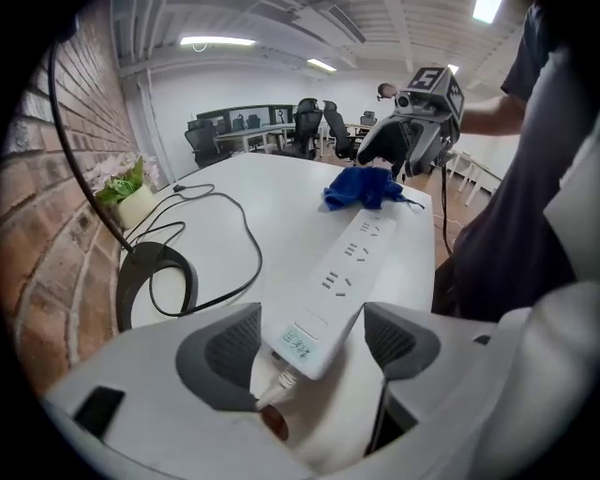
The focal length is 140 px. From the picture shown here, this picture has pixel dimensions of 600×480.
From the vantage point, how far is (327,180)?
349mm

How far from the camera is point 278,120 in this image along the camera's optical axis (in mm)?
3527

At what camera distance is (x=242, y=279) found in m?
0.15

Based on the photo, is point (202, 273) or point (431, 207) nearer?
point (202, 273)

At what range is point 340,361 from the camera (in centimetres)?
9.6

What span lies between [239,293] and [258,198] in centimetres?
20.7

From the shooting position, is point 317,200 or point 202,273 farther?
point 317,200

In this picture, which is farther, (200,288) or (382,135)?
(382,135)

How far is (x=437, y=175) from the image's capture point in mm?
2871

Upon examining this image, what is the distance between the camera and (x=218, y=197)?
0.980 feet

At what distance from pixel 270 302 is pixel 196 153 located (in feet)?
9.88

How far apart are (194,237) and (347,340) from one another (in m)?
0.27

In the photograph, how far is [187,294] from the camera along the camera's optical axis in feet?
0.40

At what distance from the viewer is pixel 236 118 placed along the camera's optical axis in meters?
2.77

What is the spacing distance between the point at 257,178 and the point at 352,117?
4.87m

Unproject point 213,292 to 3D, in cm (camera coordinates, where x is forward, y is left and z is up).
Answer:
(13.8, 11.4, -6.8)

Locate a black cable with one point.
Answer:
(257, 255)

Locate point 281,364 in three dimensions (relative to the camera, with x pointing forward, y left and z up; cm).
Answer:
(9.4, 2.6, -11.1)
